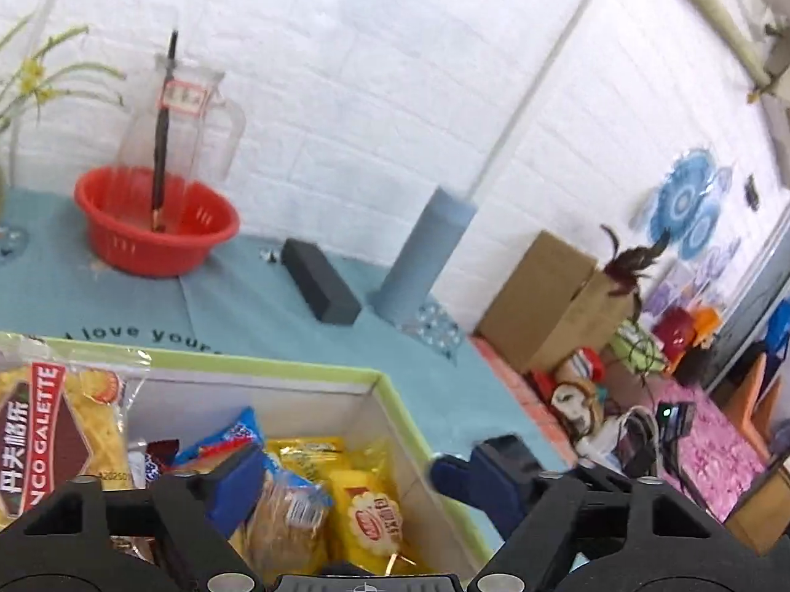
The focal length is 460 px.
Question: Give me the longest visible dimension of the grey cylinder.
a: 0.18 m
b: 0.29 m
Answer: a

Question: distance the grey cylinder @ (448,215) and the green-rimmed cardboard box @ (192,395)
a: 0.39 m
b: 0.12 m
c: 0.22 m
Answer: a

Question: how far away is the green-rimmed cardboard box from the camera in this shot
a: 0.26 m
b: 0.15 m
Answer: a

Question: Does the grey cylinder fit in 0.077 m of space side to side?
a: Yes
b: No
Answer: a

